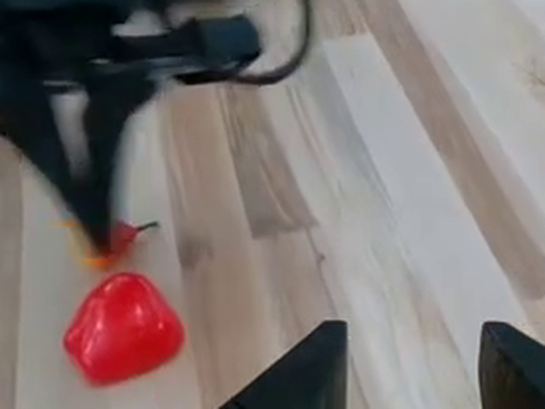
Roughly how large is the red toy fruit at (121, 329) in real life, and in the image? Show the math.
True size ≈ 5.0 cm
Edge pixels: (73, 362), (164, 302)
Apparent size = √((164 − 73)² + (362 − 302)²) = 109 px
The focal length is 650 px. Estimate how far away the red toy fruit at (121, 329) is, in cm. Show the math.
Depth = focal length × true size / apparent size = 650 × 5.0 / 109 = 29.8 cm
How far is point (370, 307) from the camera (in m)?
0.349
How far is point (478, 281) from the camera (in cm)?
36.1
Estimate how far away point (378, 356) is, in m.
0.330
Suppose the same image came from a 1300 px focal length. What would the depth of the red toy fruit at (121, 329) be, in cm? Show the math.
Depth = focal length × true size / apparent size = 1300 × 5.0 / 109 = 59.6 cm
